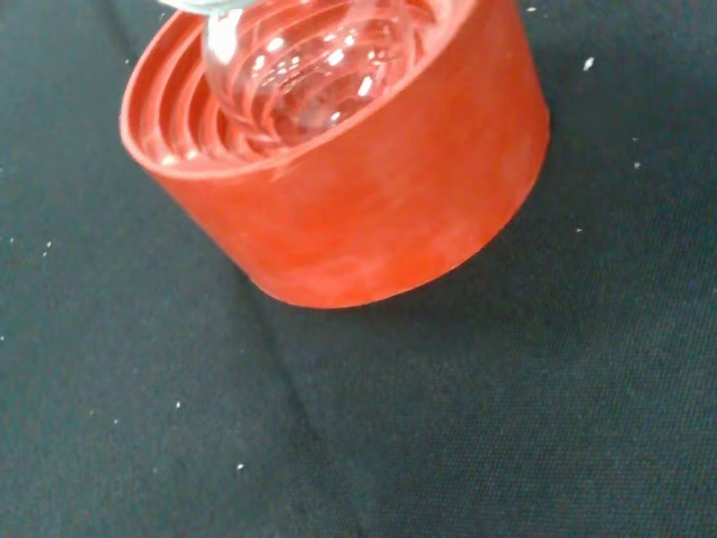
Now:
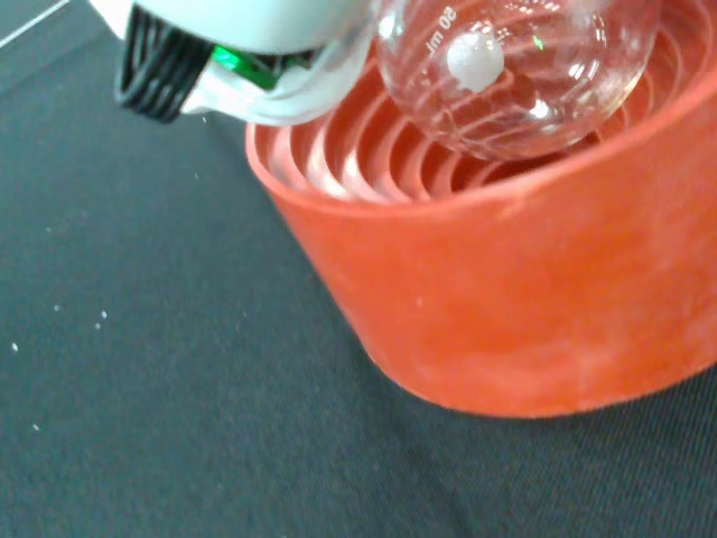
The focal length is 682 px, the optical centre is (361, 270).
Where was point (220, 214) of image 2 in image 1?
hidden
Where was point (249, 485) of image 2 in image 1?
[156, 368]
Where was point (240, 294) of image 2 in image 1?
[154, 224]
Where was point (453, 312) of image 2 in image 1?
[267, 240]
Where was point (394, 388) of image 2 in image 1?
[260, 293]
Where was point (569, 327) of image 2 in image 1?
[346, 247]
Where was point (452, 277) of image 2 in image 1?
[257, 218]
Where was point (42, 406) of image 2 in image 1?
[5, 320]
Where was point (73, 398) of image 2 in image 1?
[29, 312]
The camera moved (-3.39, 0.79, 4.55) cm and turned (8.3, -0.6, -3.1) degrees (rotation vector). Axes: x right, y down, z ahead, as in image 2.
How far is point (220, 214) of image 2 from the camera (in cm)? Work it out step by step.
Same point in image 1: hidden, so can't triangulate
Estimated depth: about 21.2 cm
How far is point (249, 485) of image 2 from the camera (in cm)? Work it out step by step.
Same point in image 1: (156, 368)
Lens distortion: small
Without the rotation = (156, 368) rotated by (-8.3, 0.6, 3.1) degrees = (150, 460)
Shift in x = 150 - 249 = -99 px
Pixels from centre = 150 - 361 = -211 px
Depth = (focal length * move right - pixels from centre * move ahead) / shift = (682 * (-3.39) - (-211) * 4.55) / (-99) = (-2311.98 - (-960.05)) / (-99) = -1351.93 / (-99) = 13.7 cm
